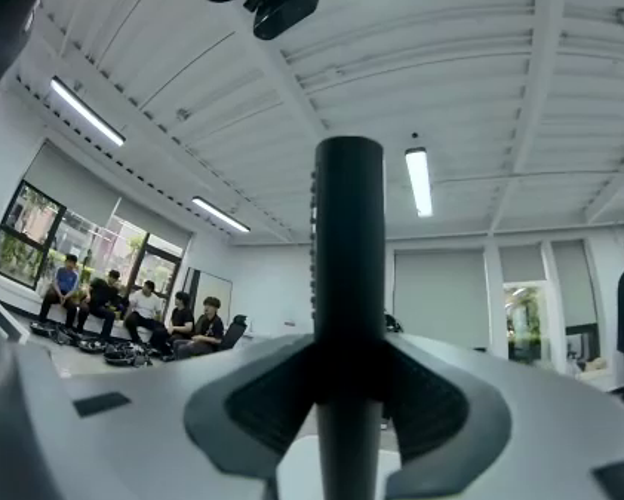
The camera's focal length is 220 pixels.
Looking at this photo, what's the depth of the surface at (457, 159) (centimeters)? 195.2 centimeters
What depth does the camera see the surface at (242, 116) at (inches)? 79.1 inches
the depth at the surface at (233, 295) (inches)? 201.2 inches
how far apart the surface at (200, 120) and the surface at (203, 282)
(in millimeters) 3450 millimeters
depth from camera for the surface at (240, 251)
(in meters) 5.456 meters
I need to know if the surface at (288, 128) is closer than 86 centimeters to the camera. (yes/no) no
